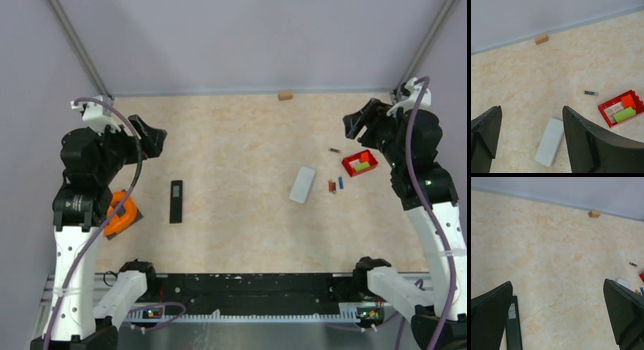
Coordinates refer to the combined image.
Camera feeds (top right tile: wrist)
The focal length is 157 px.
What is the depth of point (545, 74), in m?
0.57
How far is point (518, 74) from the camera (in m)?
0.62
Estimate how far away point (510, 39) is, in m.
0.71
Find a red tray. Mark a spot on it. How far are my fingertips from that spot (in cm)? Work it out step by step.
Where the fingertips would meet: pixel (530, 109), depth ~ 14.9 cm
Red tray: pixel (604, 116), depth ~ 42.0 cm
Ahead = object depth - fingertip depth = 42.0 - 14.9 = 27.1 cm
Right of the fingertips ~ 19.3 cm
Down from the fingertips ~ 5.8 cm
Distance = sqrt(ahead**2 + right**2 + down**2) = sqrt(27.1**2 + 19.3**2 + 5.8**2) = 33.8 cm
